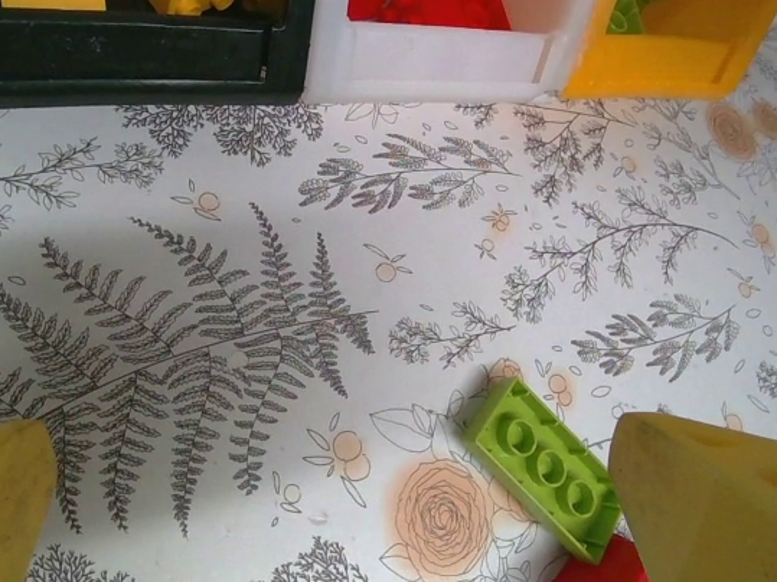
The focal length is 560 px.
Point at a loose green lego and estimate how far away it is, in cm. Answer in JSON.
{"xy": [542, 467], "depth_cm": 20.9}
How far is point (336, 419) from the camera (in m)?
0.196
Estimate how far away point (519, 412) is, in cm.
21.1
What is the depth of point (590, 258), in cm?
26.1
